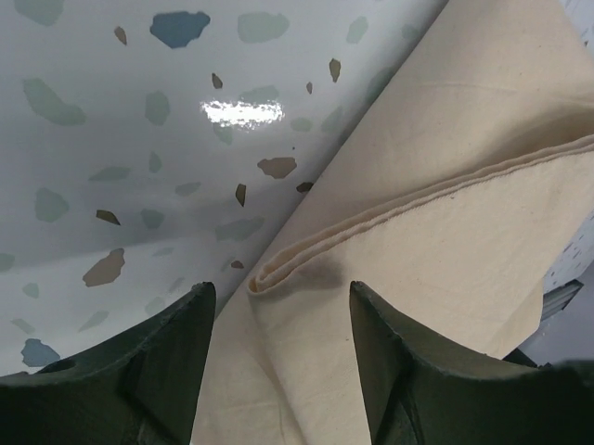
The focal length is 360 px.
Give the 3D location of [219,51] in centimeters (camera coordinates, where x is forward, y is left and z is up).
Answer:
(13.0, 3.0, 6.3)

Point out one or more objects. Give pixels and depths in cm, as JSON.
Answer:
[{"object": "folded hem", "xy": [278, 269], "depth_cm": 14.1}]

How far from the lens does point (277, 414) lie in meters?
0.18

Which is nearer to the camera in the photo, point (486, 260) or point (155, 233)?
point (155, 233)

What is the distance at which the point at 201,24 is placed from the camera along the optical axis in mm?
122

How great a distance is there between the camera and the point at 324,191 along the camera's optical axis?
0.17 metres

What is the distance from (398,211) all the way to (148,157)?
0.338 ft

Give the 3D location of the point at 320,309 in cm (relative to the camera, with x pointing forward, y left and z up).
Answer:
(15.7, -0.8, -3.6)

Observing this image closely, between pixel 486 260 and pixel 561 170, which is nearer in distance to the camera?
pixel 561 170

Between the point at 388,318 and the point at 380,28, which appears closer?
the point at 388,318

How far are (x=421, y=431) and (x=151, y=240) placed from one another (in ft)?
0.44

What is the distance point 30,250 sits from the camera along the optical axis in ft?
0.44

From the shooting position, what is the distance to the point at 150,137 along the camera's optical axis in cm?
13.5

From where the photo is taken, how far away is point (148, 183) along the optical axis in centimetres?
14.4

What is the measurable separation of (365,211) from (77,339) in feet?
0.48

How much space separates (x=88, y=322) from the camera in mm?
167

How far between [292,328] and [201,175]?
76 mm

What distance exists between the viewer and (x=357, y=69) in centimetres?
16.6
